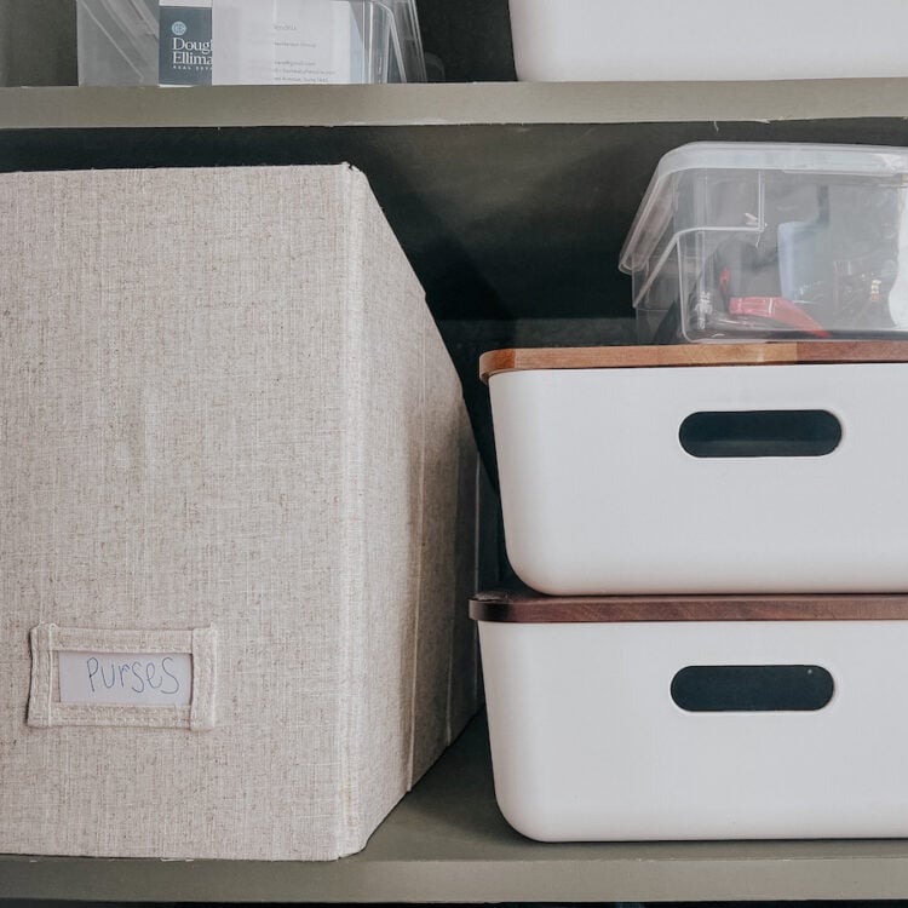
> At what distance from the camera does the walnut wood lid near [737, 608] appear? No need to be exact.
27 inches
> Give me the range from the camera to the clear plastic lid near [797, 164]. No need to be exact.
28 inches
